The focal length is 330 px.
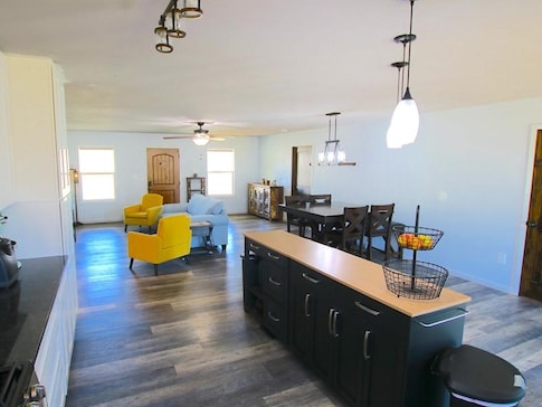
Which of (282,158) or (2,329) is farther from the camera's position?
(282,158)

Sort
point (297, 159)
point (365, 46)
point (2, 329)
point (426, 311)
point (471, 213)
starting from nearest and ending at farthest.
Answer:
point (2, 329), point (426, 311), point (365, 46), point (471, 213), point (297, 159)

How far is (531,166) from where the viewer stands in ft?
13.6

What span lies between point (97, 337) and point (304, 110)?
152 inches

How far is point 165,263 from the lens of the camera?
5.30 meters

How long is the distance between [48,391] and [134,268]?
3.56 metres

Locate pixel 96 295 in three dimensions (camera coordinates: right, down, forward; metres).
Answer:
(-2.13, 1.12, 3.95)

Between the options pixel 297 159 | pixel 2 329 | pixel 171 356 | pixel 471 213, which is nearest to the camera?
pixel 2 329

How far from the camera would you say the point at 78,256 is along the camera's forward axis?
5491 millimetres

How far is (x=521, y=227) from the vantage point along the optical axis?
14.0 feet

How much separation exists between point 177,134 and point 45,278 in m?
7.17

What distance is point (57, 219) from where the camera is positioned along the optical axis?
2574 mm

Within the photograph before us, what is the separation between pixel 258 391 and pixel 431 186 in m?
4.10

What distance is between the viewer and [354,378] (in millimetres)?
2178

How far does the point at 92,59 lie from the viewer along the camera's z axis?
2448 mm

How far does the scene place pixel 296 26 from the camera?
192cm

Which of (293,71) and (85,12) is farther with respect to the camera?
(293,71)

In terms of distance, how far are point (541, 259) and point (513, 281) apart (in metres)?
0.41

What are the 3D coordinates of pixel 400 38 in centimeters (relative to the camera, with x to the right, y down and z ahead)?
(80, -103, 212)

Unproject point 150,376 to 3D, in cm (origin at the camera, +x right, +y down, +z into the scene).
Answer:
(-94, 134, 256)

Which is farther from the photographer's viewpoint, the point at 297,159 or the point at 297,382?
the point at 297,159

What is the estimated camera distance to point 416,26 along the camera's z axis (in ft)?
6.46

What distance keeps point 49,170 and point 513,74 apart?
3.98m
